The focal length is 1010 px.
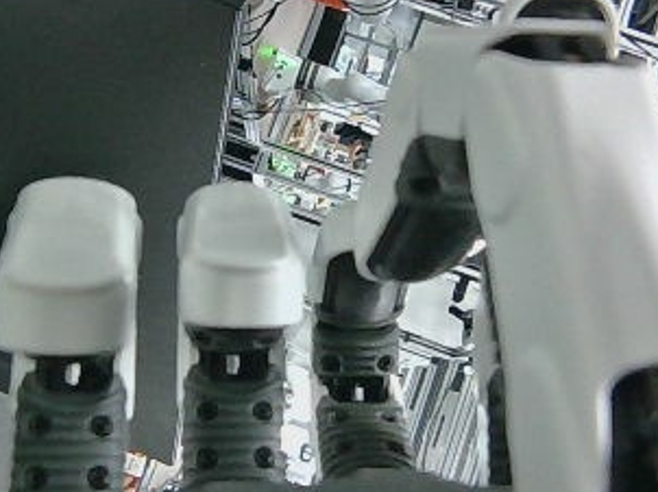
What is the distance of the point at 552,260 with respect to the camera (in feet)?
0.368

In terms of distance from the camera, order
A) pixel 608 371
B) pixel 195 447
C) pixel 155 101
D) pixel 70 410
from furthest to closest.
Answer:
1. pixel 155 101
2. pixel 195 447
3. pixel 70 410
4. pixel 608 371

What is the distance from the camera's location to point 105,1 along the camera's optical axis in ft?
1.607

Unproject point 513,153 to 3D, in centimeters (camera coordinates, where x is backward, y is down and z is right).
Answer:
(-12.1, -1.1, 2.2)

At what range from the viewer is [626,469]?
10.8 cm

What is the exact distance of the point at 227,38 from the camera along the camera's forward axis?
1.589ft

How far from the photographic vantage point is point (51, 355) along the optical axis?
0.179 metres

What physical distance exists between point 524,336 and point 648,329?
1.3cm

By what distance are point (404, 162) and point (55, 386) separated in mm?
79

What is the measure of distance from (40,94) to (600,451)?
497mm

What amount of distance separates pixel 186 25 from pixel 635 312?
0.408m

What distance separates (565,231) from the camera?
113 millimetres

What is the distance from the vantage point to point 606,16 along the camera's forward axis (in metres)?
0.261

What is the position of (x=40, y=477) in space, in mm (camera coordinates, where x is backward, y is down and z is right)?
(-205, 48, -59)

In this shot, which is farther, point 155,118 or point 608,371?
point 155,118

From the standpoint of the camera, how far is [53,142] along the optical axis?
22.85 inches

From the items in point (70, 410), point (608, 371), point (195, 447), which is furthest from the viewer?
point (195, 447)

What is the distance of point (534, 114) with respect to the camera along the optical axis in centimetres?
12.1

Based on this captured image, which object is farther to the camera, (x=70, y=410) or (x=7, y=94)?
(x=7, y=94)

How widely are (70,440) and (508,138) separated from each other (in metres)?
0.104

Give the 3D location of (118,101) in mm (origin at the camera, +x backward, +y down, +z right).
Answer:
(-538, -78, -113)
